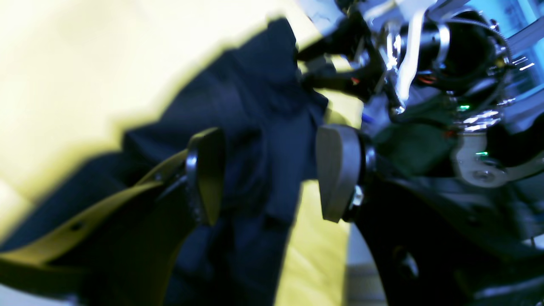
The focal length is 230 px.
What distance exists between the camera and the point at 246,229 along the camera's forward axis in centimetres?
23.8

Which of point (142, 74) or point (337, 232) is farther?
point (337, 232)

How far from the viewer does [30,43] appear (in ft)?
0.609

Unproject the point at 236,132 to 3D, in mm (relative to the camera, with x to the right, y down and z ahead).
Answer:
(-47, -27, 274)

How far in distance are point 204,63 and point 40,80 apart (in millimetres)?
158

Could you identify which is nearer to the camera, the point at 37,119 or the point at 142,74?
the point at 37,119

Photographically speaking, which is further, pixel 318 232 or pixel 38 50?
pixel 318 232

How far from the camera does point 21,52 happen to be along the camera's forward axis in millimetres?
179

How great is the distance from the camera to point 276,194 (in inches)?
10.96

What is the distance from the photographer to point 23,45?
182 mm

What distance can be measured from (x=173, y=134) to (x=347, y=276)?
0.272m

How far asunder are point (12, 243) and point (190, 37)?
26.6cm

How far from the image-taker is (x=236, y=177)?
0.252 m

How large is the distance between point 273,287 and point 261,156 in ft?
0.459

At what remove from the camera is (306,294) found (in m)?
0.251

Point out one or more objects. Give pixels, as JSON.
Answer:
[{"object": "T-shirt", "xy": [254, 106]}]

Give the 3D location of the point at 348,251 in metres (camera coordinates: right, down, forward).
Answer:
(0.100, 0.135, 0.322)

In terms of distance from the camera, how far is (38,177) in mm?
158
